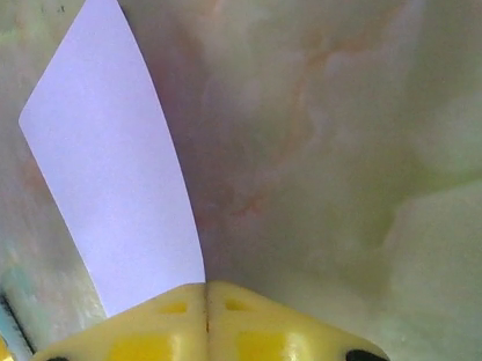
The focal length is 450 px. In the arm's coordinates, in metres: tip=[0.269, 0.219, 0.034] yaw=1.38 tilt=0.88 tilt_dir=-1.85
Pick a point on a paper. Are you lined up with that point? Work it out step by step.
Paper: at (93, 122)
Where the gripper would land, going straight down: (279, 258)
Error right in the picture ≈ -0.082 m
Error up in the picture ≈ 0.014 m
Picture right, in the arm's axes = (cos(yaw), sin(yaw)) = (cos(1.38), sin(1.38)) = (0.190, 0.982)
Picture up, in the arm's axes = (-sin(yaw), cos(yaw)) = (-0.982, 0.190)
Move = error right · picture right + error up · picture up = -0.082 · (0.190, 0.982) + 0.014 · (-0.982, 0.190) = (-0.029, -0.078) m
Target = tip + move = (0.269, 0.219) + (-0.029, -0.078) = (0.240, 0.141) m
Distance to move = √((-0.029)² + (-0.078)²) = 0.083 m
Lined up (within 0.02 m)? 0.083 ≥ 0.02, so no
